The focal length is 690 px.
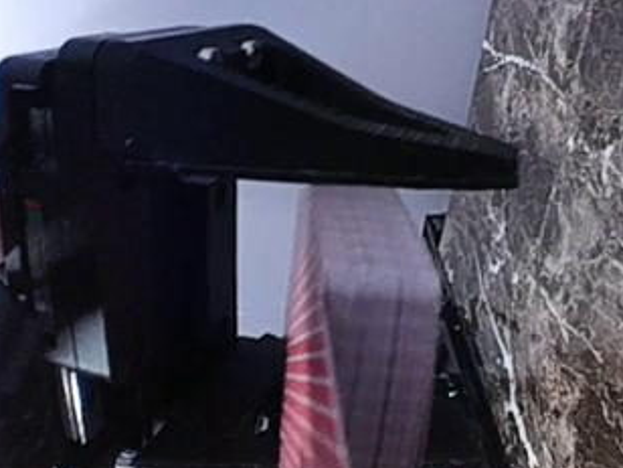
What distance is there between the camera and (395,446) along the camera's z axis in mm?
95

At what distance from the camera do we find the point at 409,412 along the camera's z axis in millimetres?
93

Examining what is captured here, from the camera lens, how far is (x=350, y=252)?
94mm

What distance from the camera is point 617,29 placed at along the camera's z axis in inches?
11.66

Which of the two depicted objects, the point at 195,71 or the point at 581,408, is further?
the point at 581,408

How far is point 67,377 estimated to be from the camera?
0.147 meters

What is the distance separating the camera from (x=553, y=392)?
1.163 feet

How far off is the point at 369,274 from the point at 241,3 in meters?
0.478

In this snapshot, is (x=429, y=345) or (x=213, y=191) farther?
(x=213, y=191)

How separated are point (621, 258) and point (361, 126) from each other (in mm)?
214

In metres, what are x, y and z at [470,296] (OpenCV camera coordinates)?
(0.118, 0.048, 0.509)

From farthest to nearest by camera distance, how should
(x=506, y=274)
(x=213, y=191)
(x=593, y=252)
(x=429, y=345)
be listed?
(x=506, y=274)
(x=593, y=252)
(x=213, y=191)
(x=429, y=345)

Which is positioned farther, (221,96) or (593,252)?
(593,252)

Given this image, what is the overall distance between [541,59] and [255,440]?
319mm

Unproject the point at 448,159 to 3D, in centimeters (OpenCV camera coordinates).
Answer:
(2.5, -1.4, 12.5)

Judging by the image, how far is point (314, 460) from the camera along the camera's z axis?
9.8cm

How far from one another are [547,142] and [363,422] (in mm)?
323

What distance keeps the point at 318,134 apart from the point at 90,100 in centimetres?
4.2

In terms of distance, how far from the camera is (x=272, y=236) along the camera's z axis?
0.645 metres

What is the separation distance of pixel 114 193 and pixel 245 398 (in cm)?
6.8

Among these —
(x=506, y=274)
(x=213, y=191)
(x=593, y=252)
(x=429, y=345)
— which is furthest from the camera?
(x=506, y=274)

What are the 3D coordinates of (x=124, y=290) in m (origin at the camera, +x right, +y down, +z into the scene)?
(-0.038, 0.012, 0.139)

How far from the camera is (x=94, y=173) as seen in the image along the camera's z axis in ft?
0.410
